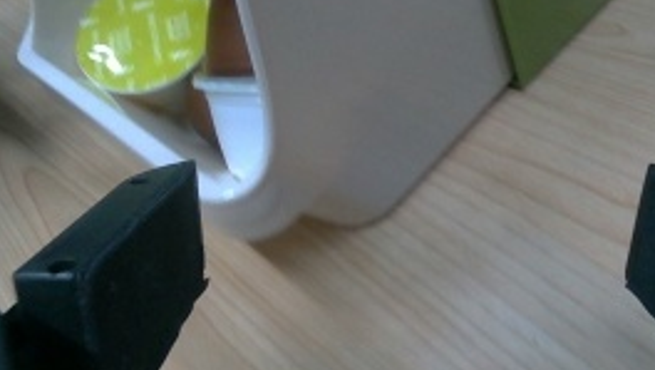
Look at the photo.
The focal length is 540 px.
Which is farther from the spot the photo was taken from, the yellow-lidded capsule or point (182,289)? yellow-lidded capsule
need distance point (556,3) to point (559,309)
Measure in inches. 4.7
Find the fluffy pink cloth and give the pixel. no fluffy pink cloth in this image
